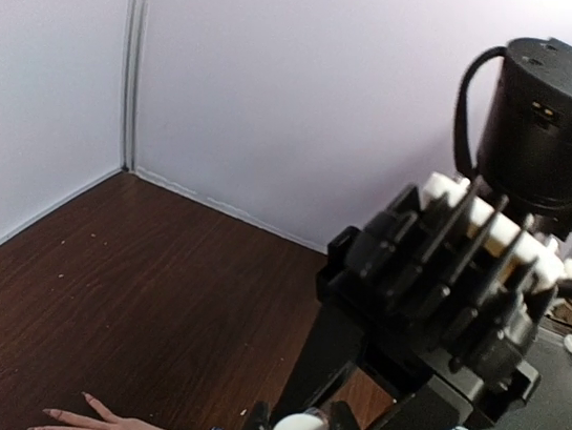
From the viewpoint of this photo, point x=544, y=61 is 104 millimeters away.
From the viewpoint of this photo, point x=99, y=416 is 329 millimeters away.
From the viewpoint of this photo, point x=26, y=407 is 305 millimeters away.
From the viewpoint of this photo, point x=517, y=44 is 113 millimeters away.
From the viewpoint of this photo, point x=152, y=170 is 829 millimeters away.
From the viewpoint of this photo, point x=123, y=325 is 450 millimeters away.
